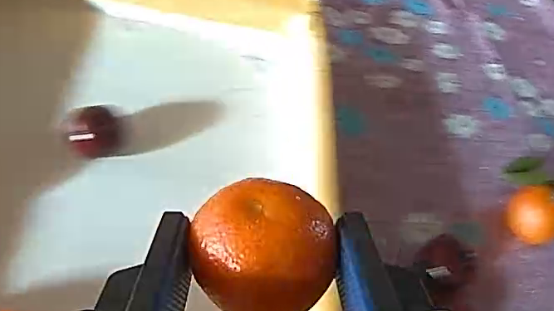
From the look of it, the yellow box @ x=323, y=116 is 249 mm from the camera.
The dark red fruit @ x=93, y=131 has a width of 28 mm.
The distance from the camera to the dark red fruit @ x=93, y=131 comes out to 233 mm.
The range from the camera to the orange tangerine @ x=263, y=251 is 109 mm.
